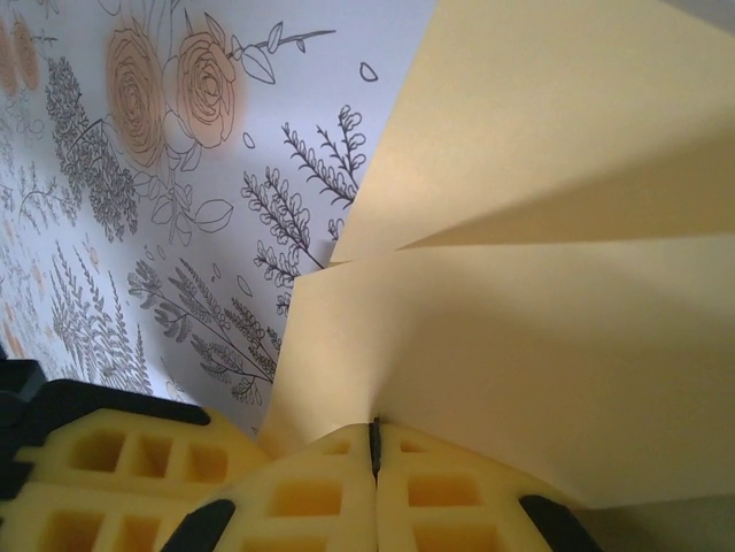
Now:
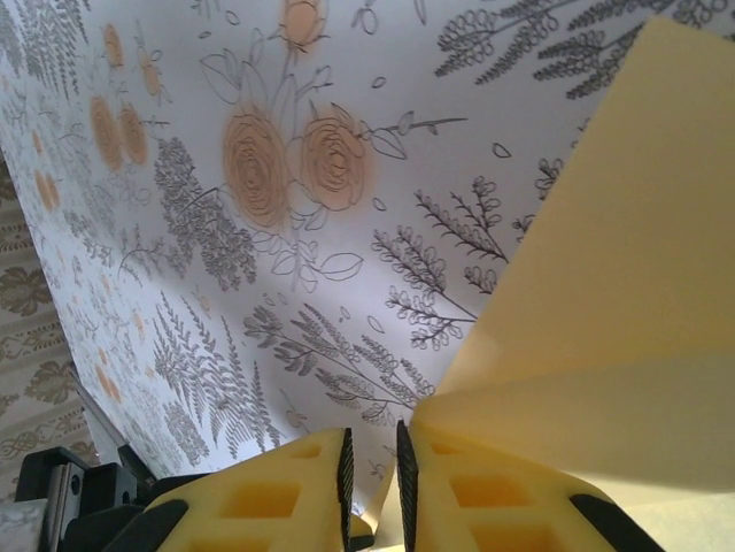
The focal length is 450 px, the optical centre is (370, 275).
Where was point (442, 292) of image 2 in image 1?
[306, 249]
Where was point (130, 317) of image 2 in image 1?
[30, 270]
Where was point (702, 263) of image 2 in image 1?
[568, 219]
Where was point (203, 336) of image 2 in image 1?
[93, 293]
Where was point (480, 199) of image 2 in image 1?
[346, 134]
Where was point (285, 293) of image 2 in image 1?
[163, 246]
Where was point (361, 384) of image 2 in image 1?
[231, 355]
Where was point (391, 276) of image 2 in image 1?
[259, 228]
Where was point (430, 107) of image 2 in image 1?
[299, 17]
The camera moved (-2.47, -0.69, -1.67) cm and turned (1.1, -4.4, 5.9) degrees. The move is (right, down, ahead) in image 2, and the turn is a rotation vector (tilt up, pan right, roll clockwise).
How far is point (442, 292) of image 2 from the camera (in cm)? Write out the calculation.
Match in image 1: (306, 249)
Lens distortion: small
Without the rotation = (306, 249) rotated by (-1.1, 4.4, -5.9) degrees = (339, 263)
Shift in x = 339 − 442 = -103 px
Pixels from centre = 339 − 370 = -31 px
Depth = (focal length × move right − pixels from centre × move ahead) / shift = (450 × (-2.47) − (-31) × (-1.67)) / (-103) = (-1111.5 − 51.77) / (-103) = -1163.27 / (-103) = 11.3 cm
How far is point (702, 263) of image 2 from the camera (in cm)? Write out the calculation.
Match in image 1: (568, 219)
Lens distortion: small
Without the rotation = (568, 219) rotated by (-1.1, 4.4, -5.9) degrees = (603, 203)
Shift in x = 603 − 702 = -99 px
Pixels from centre = 603 − 370 = 233 px
Depth = (focal length × move right − pixels from centre × move ahead) / shift = (450 × (-2.47) − 233 × (-1.67)) / (-99) = (-1111.5 − (-389.11)) / (-99) = -722.39 / (-99) = 7.3 cm
